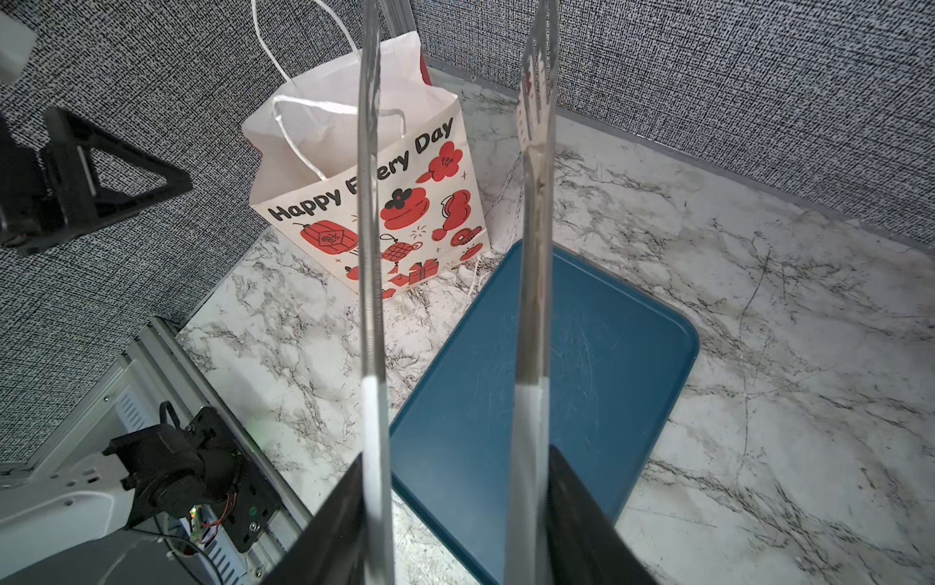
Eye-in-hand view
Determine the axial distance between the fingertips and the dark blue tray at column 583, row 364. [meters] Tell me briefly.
About 0.281 meters.
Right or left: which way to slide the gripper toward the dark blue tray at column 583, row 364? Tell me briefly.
Right, as far as I can tell.
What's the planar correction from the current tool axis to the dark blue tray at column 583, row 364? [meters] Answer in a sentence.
Move 0.165 meters right and 0.193 meters down.
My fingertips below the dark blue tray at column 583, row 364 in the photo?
Yes.
